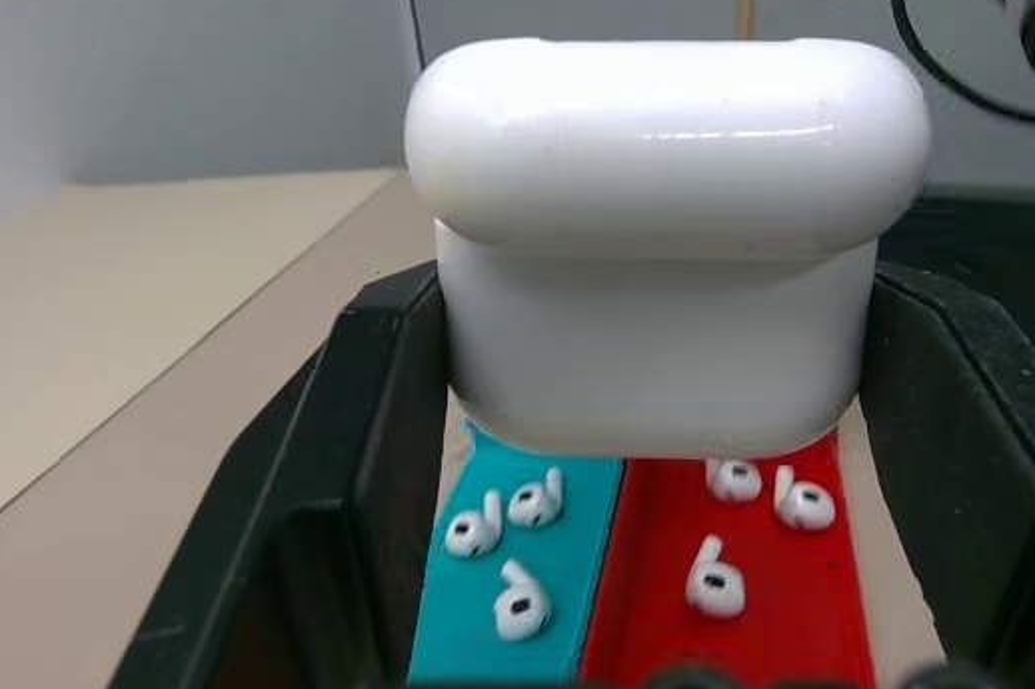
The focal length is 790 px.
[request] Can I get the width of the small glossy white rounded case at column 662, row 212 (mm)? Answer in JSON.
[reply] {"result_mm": 47}
